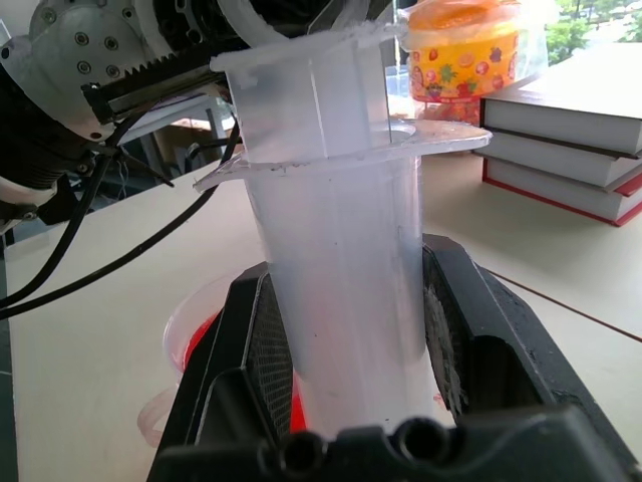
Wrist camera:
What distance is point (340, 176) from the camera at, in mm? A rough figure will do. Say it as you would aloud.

seventy-two millimetres

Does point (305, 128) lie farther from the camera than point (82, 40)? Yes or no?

no

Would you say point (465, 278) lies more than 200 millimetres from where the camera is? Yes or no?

no

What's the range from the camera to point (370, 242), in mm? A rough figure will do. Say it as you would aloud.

seventy-seven millimetres

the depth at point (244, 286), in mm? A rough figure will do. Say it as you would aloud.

eighty-two millimetres

